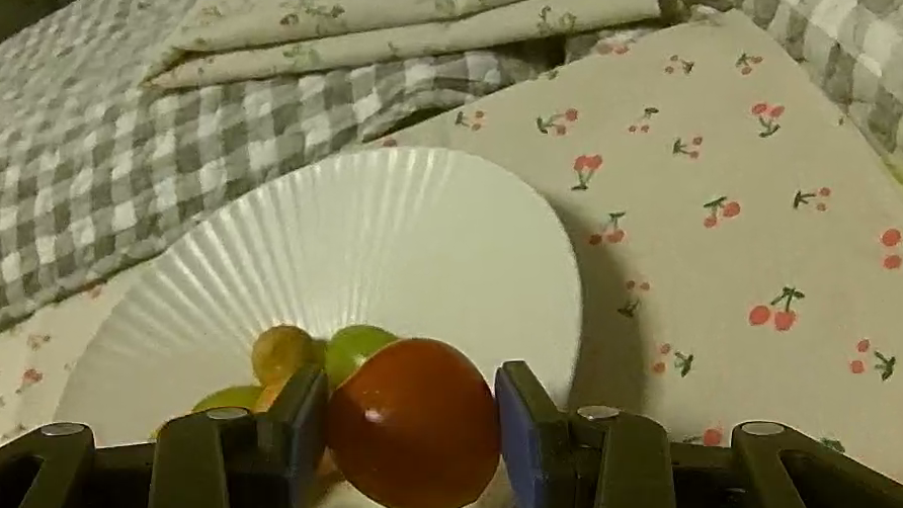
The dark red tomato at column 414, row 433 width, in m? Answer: Roughly 0.031 m
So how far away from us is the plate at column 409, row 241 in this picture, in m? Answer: Roughly 0.287 m
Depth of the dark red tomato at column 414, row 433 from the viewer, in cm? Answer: Roughly 12.3 cm
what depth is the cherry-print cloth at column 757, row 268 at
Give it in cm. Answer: Roughly 21.6 cm
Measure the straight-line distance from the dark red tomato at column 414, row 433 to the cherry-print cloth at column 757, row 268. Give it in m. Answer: Roughly 0.142 m
